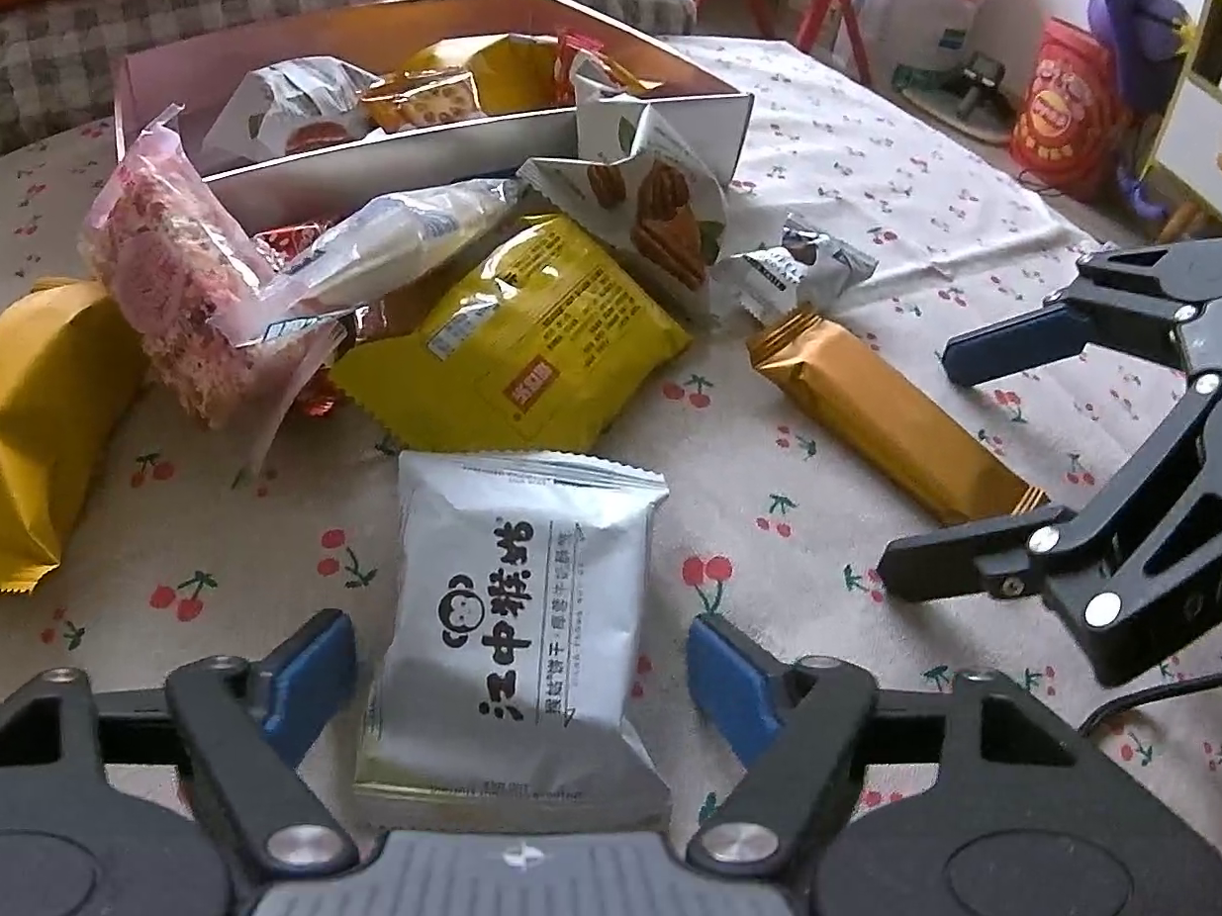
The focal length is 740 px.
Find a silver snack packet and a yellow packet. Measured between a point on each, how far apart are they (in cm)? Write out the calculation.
Silver snack packet: pixel (520, 627), depth ~ 14.4 cm
Yellow packet: pixel (526, 338), depth ~ 18.3 cm
Gap in the image plane ~ 6.4 cm
Depth gap = 18.3 - 14.4 = 3.9 cm
Total distance = sqrt(gap in the image plane**2 + depth gap**2) = sqrt(6.4**2 + 3.9**2) = 7.5 cm
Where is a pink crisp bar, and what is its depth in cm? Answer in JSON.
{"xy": [175, 279], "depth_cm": 16.7}
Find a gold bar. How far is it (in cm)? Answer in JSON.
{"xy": [888, 413], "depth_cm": 19.7}
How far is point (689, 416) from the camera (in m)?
0.209
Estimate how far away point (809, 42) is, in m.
1.268
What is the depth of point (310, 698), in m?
0.116
